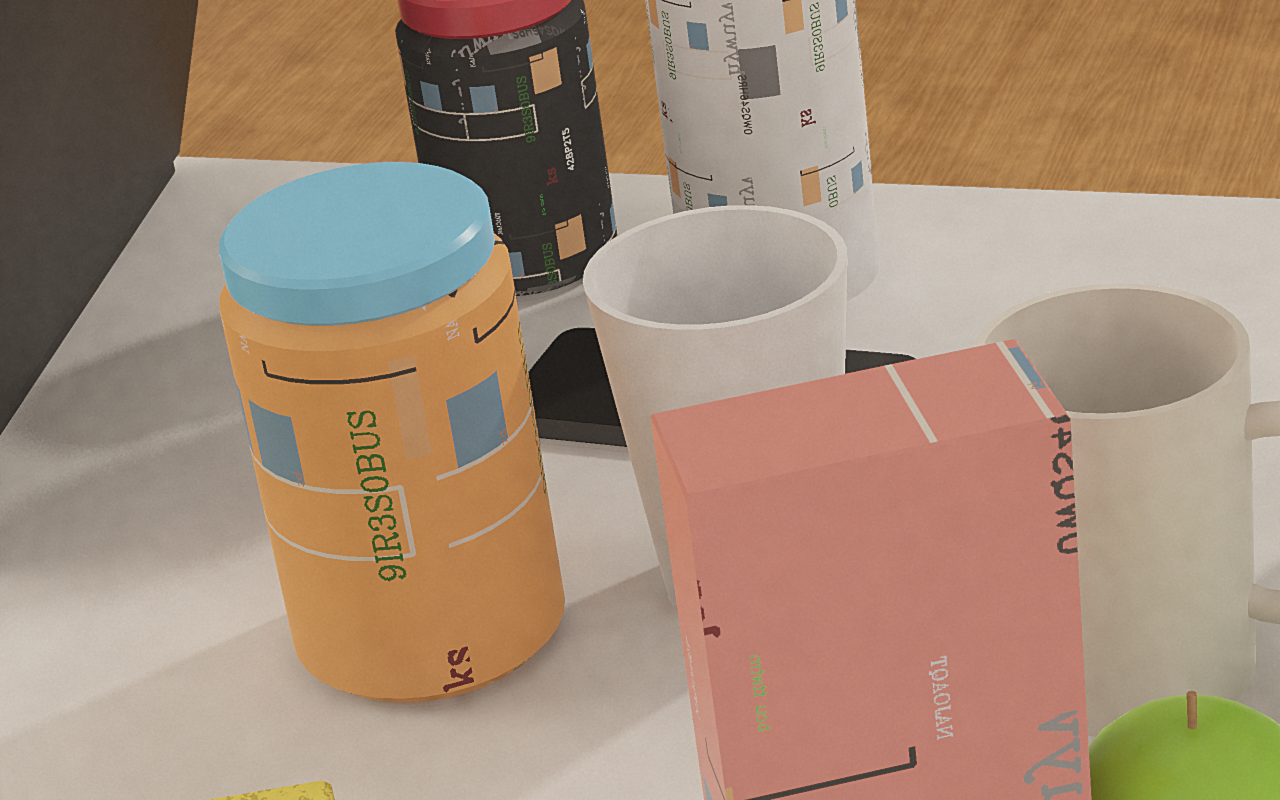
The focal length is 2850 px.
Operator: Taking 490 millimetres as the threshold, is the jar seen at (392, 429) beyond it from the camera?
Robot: yes
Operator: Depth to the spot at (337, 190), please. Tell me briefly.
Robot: 852 millimetres, roughly.
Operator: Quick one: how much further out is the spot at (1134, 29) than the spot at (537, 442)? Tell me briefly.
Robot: Close to 2244 millimetres.
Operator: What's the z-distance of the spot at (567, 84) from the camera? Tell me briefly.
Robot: Roughly 1065 millimetres.
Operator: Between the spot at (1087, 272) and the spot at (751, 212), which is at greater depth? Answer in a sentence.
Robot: The spot at (1087, 272) is further.
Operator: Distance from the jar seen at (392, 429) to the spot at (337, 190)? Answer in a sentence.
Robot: My estimate is 81 millimetres.
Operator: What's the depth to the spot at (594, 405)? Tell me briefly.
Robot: 1004 millimetres or so.
